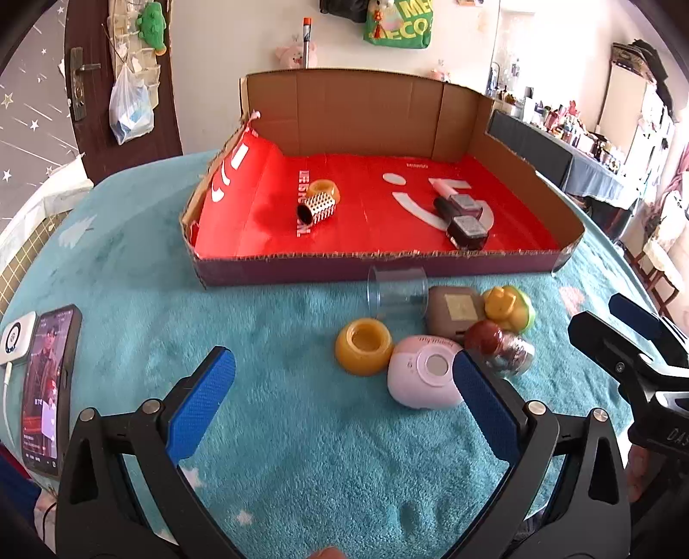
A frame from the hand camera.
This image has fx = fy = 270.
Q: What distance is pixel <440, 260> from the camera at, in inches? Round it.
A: About 7 in
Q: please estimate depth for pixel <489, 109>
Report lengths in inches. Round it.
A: About 12 in
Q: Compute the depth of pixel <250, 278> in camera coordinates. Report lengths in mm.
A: About 188 mm
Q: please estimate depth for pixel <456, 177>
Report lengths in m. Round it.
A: About 0.36 m
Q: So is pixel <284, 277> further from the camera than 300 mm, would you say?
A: No
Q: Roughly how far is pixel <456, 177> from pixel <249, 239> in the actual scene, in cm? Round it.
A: About 32 cm
